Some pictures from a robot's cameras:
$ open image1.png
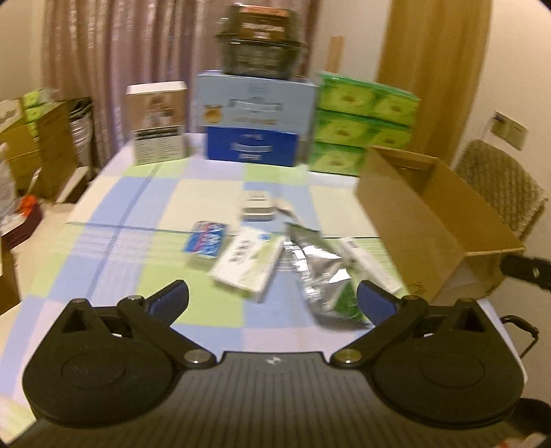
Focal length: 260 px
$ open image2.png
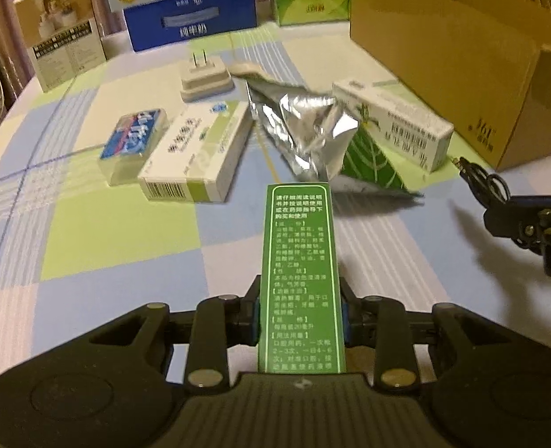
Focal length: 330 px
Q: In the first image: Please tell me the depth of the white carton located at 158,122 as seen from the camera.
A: 516 millimetres
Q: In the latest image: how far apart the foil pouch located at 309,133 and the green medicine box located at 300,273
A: 159 millimetres
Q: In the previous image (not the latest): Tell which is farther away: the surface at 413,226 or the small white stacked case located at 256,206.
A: the small white stacked case located at 256,206
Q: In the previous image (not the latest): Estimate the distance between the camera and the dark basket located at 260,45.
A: 453 millimetres
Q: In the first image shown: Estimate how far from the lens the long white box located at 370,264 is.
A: 356 millimetres
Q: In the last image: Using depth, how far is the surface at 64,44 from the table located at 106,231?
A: 403 millimetres
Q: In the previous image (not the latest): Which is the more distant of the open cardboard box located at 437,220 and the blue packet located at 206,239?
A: the blue packet
